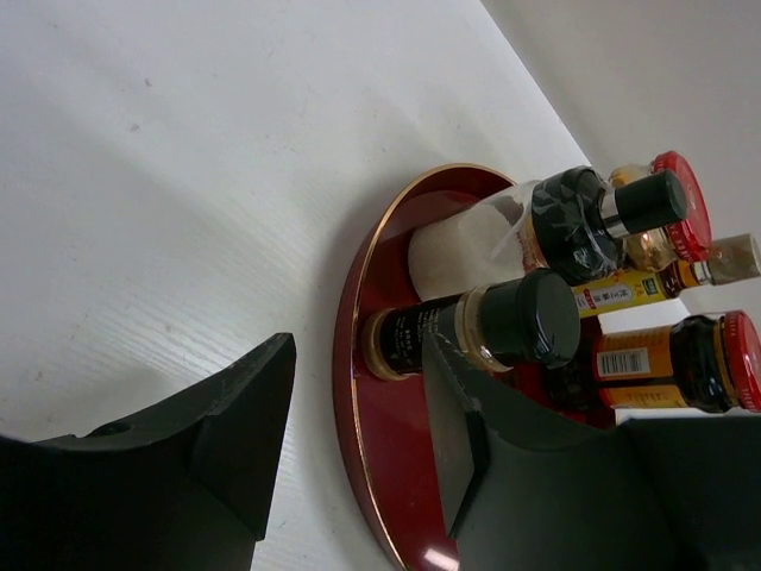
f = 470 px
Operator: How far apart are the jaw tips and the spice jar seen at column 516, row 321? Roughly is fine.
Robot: 7 centimeters
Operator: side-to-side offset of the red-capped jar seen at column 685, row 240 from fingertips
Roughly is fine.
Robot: right 17 centimeters
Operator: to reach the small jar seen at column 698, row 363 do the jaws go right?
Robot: yes
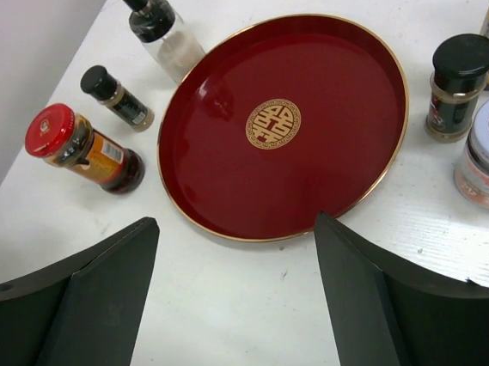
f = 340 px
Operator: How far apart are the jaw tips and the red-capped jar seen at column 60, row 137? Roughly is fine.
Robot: 28 centimeters
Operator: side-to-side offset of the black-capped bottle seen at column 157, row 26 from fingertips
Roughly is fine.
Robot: left 10 centimeters
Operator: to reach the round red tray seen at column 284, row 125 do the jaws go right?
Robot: yes
